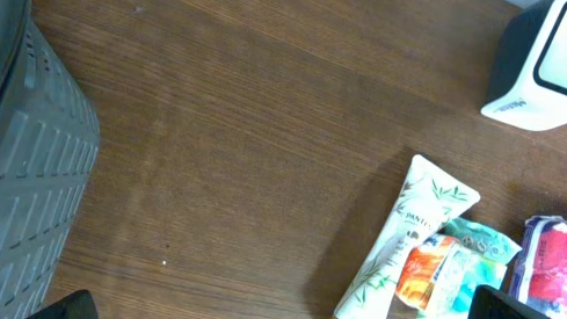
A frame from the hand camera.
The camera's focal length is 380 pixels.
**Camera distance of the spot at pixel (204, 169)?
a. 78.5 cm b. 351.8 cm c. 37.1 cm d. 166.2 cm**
c.

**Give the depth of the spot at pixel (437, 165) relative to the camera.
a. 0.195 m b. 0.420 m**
b.

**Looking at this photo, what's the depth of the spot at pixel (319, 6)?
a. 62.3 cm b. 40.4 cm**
b.

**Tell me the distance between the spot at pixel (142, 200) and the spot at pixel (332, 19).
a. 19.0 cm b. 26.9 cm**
b.

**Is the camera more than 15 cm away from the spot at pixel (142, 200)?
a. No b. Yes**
b.

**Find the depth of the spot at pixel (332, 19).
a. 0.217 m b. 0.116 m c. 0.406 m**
c.

